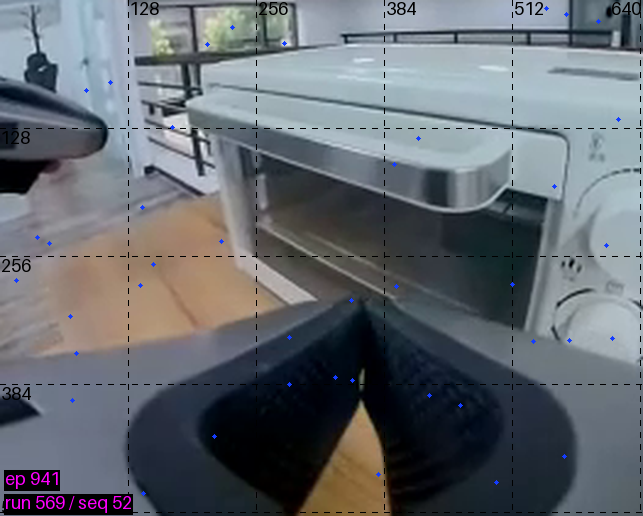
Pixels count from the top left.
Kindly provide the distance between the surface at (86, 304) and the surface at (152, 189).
It comes to 2.7 metres.
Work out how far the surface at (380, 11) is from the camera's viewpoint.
I'd say 5.0 metres.
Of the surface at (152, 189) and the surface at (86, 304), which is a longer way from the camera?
It would be the surface at (152, 189).
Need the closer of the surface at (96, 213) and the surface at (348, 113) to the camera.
The surface at (348, 113) is closest.
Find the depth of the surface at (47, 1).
3.2 metres, roughly.
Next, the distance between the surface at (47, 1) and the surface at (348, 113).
approx 5.2 metres
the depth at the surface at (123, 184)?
3.0 metres.
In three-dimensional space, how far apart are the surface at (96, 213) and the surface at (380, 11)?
Straight line: 5.1 metres.
